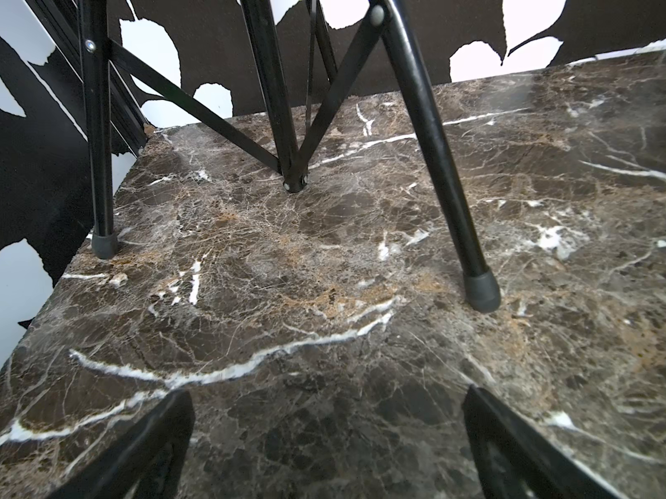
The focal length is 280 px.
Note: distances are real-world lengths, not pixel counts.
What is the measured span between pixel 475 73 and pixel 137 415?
498mm

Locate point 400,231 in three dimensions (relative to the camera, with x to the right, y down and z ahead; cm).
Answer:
(5.3, -1.4, 22.3)

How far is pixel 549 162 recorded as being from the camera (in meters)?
0.25

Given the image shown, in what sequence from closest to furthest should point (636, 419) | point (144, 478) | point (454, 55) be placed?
point (144, 478), point (636, 419), point (454, 55)

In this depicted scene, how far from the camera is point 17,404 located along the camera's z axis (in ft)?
0.58

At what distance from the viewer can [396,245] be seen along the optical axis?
0.22 metres

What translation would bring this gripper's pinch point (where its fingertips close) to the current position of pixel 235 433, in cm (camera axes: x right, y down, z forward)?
(-5.1, 4.6, 5.7)

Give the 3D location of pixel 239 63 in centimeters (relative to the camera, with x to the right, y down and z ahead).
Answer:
(-12.5, -23.2, 36.2)

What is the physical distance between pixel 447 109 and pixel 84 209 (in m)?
0.44

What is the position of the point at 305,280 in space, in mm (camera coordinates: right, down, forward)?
(-21, 21, 207)

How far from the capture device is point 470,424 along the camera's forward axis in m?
0.10

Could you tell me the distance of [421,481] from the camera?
0.440 ft

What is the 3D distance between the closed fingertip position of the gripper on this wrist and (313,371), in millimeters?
75

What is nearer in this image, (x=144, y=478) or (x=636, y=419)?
(x=144, y=478)

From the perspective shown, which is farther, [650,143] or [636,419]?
[650,143]

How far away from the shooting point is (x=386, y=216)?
0.23 m

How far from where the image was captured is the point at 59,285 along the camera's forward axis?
23.5 centimetres

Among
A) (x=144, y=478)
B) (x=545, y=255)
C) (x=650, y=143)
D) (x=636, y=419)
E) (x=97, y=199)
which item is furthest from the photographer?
(x=650, y=143)

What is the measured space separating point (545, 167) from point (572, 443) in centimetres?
20.0

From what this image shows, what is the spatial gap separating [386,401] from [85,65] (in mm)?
273

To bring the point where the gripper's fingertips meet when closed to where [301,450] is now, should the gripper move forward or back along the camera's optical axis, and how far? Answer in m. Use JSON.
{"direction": "forward", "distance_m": 0.049}

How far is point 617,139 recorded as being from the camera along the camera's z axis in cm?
25.7

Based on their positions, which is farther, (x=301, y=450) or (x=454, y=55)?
(x=454, y=55)

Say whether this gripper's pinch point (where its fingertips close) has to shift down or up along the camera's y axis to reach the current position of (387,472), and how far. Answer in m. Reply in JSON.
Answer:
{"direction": "down", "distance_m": 0.052}

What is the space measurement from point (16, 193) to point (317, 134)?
30.9 centimetres

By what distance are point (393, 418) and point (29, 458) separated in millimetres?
208

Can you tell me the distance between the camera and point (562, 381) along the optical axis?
0.498ft
